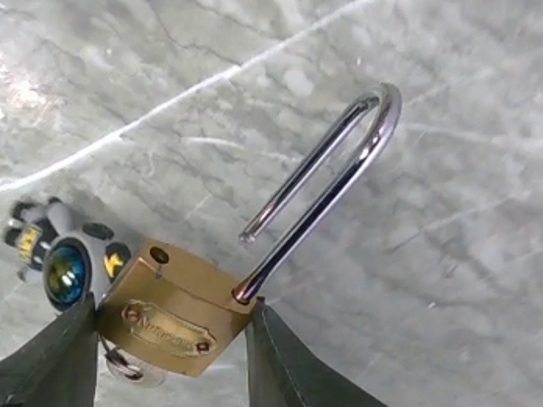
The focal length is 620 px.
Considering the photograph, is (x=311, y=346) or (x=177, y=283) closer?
(x=177, y=283)

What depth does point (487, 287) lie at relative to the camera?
217mm

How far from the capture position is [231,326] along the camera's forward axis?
135 millimetres

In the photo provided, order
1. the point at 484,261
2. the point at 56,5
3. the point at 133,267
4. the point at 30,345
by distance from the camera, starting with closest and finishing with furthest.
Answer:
the point at 30,345 < the point at 133,267 < the point at 56,5 < the point at 484,261

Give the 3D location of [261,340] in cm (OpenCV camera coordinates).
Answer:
(-0.2, 2.7, 11.9)

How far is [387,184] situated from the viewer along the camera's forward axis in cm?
20.6

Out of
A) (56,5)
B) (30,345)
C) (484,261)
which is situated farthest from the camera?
(484,261)

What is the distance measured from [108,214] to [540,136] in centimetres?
14.0

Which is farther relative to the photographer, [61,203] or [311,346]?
[311,346]

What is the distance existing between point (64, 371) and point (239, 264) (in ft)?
0.37

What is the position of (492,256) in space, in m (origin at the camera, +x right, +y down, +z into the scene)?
(0.073, 0.018, 0.214)

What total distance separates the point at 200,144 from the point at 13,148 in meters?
0.06

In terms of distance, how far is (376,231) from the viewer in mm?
209

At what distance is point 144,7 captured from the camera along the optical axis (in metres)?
0.19

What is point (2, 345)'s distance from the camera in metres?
0.21

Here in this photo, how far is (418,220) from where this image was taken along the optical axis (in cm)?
20.9

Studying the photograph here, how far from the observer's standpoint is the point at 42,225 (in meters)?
0.19

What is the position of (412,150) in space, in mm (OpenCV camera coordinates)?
(44, -16, 203)

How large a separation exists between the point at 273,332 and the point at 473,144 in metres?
0.11

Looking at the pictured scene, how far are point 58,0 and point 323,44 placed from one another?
3.22 inches

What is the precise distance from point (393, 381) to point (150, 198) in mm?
109

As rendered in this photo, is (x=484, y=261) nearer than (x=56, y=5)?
No

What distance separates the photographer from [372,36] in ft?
0.63
